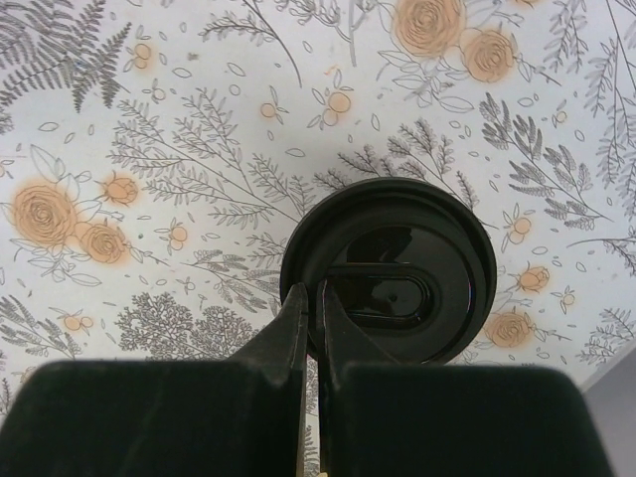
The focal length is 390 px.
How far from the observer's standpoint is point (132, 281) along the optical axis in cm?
26.4

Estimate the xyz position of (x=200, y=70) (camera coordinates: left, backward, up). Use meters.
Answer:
(0.069, -0.225, 0.100)

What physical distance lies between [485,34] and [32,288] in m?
0.331

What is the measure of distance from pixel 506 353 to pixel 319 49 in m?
0.236

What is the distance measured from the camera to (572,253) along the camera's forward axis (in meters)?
0.252

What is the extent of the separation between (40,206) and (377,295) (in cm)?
22.9

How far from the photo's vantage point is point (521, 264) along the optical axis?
25.5 centimetres

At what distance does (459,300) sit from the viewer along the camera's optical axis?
15.7cm

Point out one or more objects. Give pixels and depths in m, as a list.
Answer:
- black lid [397, 263]: 0.154 m

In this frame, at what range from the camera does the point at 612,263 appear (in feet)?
0.831

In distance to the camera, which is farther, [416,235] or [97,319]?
[97,319]

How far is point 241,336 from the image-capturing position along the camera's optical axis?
10.80 inches

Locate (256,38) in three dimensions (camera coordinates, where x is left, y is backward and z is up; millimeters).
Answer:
(35, -220, 116)

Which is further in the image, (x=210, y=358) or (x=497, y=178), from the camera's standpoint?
(x=210, y=358)

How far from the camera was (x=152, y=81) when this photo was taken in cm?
22.8

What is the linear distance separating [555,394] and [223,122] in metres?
0.231

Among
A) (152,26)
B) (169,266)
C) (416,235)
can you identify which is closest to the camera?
(416,235)

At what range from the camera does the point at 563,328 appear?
26.7 cm
